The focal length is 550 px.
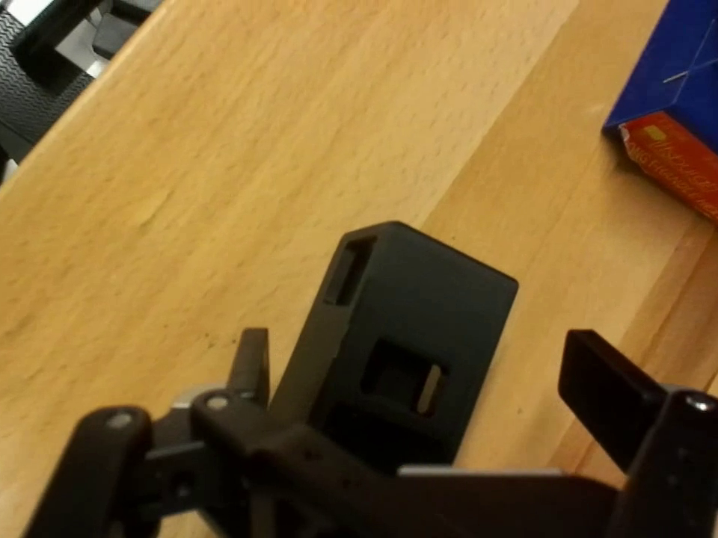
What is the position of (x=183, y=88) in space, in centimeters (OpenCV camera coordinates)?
(-5.7, -5.9, 17.4)

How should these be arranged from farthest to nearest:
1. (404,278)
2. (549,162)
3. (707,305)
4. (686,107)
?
(707,305) > (549,162) > (686,107) > (404,278)

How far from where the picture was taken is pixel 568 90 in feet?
0.73

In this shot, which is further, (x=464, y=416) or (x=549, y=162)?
(x=549, y=162)

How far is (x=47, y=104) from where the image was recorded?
367 millimetres

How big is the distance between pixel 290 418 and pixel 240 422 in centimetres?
5.0

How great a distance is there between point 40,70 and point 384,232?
0.34 m

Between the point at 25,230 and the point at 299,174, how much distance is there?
0.09m

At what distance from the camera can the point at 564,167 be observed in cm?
22.3

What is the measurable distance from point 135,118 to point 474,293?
0.12m

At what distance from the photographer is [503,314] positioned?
0.16 metres

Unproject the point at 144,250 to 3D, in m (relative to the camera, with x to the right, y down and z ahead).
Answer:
(-0.068, -0.006, 0.170)

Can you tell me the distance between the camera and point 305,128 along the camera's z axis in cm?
18.8

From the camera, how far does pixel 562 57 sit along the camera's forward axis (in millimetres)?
223

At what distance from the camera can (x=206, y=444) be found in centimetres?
10.7

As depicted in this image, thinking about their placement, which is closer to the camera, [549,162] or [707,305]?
[549,162]

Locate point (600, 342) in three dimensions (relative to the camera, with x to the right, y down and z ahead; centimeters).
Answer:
(6.4, 2.0, 15.2)

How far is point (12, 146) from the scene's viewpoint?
36.0 cm

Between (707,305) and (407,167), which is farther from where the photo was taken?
(707,305)

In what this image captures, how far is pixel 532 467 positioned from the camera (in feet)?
0.71

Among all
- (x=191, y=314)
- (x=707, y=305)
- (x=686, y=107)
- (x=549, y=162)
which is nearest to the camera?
(x=191, y=314)

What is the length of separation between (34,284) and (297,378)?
0.278 feet

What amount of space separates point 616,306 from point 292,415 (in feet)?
0.48
